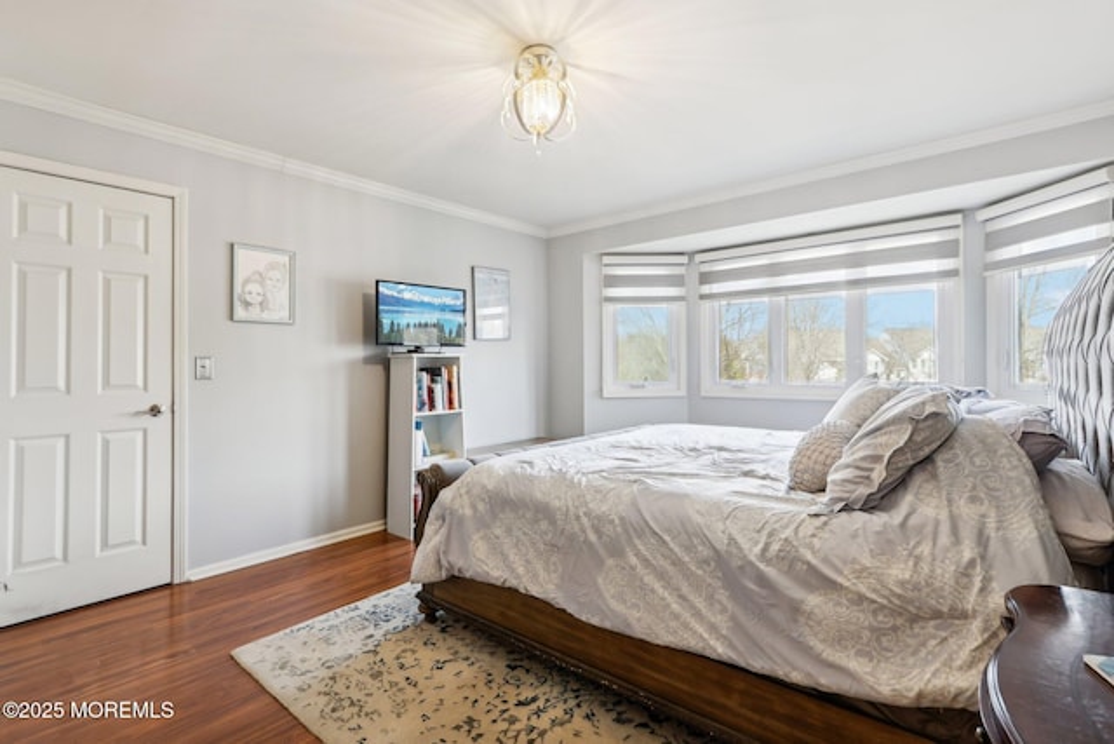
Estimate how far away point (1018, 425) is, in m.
1.406
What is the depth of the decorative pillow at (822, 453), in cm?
177.6
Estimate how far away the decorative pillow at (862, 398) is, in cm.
197.8
